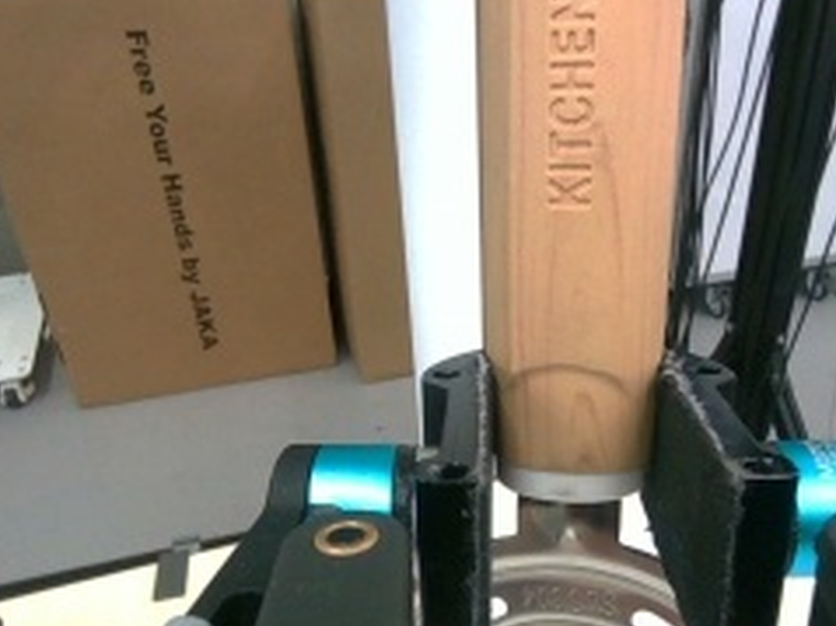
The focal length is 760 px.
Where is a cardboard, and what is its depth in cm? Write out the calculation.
Pixel: (131, 64)
Edge pixels: (0, 191), (305, 151)
Size in pixels = √((305 − 0)² + (191 − 151)²) = 308 px
True size ≈ 62.3 cm
Depth = focal length × true size ÷ size in pixels = 760 × 62.3 ÷ 308 = 153.7 cm
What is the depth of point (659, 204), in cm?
9.6
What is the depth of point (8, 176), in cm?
153.6
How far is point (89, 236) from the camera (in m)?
1.65
